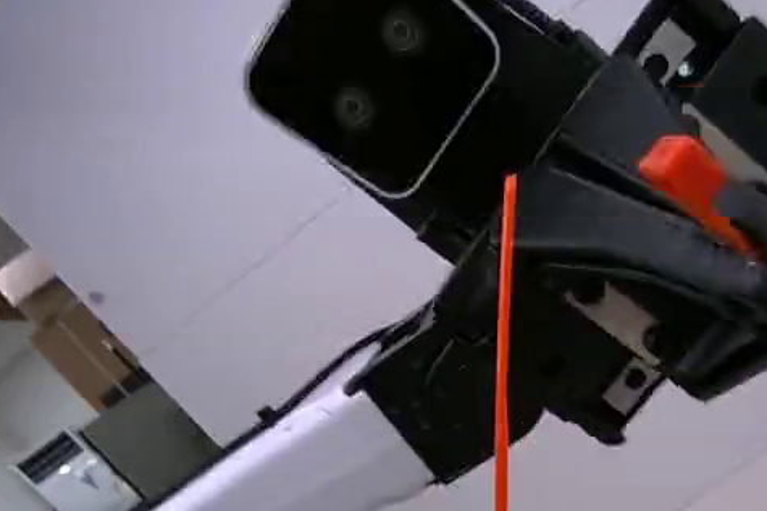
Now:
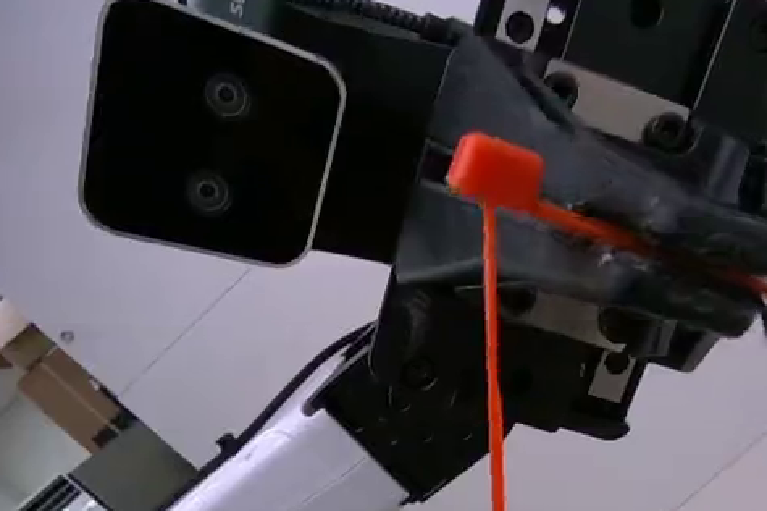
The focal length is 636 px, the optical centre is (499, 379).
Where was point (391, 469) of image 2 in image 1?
[420, 451]
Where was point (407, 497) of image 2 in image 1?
[433, 479]
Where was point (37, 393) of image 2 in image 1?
[49, 349]
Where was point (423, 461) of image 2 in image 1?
[450, 447]
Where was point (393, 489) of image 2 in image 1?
[419, 470]
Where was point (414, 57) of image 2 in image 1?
moved
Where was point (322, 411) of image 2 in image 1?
[362, 392]
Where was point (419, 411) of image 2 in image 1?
[453, 403]
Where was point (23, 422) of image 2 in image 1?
[32, 376]
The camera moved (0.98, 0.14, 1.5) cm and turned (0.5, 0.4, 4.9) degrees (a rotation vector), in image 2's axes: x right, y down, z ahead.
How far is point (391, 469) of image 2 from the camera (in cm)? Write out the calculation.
Match in image 1: (420, 451)
Lens distortion: small
Without the rotation = (420, 451) rotated by (-0.5, -0.4, -4.9) degrees = (422, 463)
Parallax in x = 422 - 391 = 31 px
Pixels from centre = 422 - 499 = -77 px
Depth = (focal length · move right - pixels from centre · move ahead) / parallax = (636 · 0.98 - (-77) · 1.5) / 31 = (623.28 - (-115.5)) / 31 = 738.78 / 31 = 23.8 cm
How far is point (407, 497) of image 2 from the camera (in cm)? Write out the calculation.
Match in image 1: (433, 479)
Lens distortion: small
Without the rotation = (433, 479) rotated by (-0.5, -0.4, -4.9) degrees = (437, 490)
Parallax in x = 437 - 407 = 30 px
Pixels from centre = 437 - 499 = -62 px
Depth = (focal length · move right - pixels from centre · move ahead) / parallax = (636 · 0.98 - (-62) · 1.5) / 30 = (623.28 - (-93)) / 30 = 716.28 / 30 = 23.9 cm
